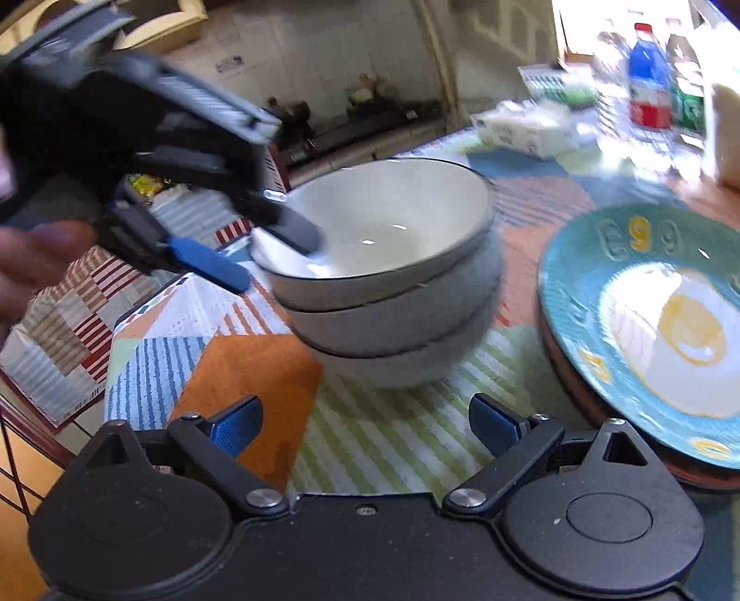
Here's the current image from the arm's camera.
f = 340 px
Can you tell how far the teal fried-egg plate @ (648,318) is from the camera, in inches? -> 5.7 inches
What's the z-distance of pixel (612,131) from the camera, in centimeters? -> 32.7 centimeters
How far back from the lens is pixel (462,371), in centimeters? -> 19.2 centimeters
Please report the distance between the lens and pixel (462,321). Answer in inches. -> 5.6 inches
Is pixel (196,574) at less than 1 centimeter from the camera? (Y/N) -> N
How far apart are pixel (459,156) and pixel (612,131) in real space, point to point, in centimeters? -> 23.8 centimeters
